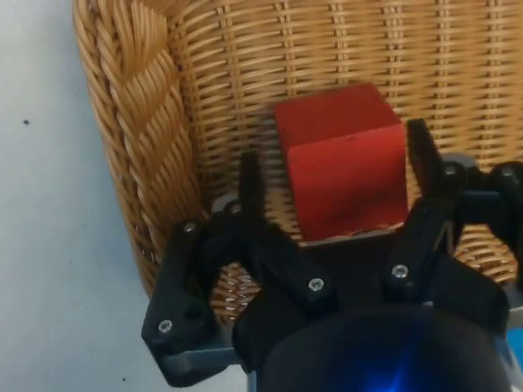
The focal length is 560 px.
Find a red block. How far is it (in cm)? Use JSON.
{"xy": [343, 136], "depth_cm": 22.5}
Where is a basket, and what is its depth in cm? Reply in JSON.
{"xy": [188, 78], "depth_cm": 26.6}
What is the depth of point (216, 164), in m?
0.289
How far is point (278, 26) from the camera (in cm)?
25.8
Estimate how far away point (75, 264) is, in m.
0.330
